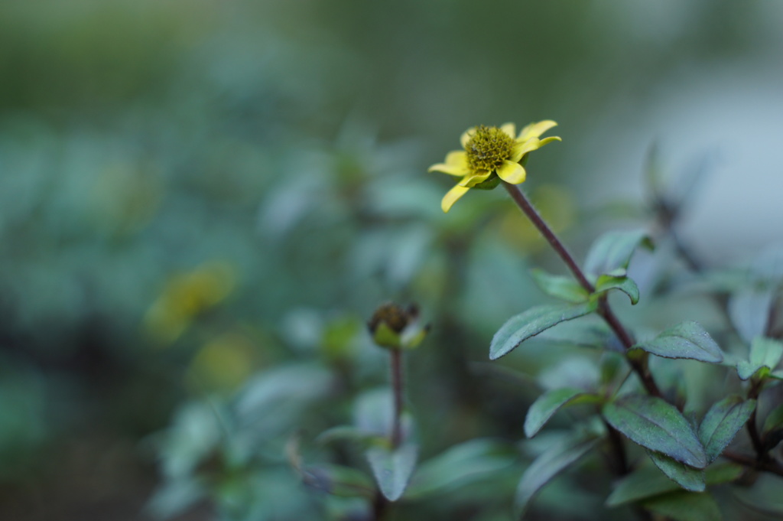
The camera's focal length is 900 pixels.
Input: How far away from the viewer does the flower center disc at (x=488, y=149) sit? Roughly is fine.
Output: Approximately 14 centimeters.
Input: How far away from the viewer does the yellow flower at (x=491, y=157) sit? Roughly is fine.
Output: Approximately 13 centimeters.
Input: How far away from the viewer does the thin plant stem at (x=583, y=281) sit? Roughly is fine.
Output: Approximately 13 centimeters.
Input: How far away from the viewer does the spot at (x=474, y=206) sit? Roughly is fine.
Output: Approximately 20 centimeters.
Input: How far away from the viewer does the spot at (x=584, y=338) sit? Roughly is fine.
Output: Approximately 14 centimeters.
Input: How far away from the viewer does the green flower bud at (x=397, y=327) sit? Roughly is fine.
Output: Approximately 15 centimeters.
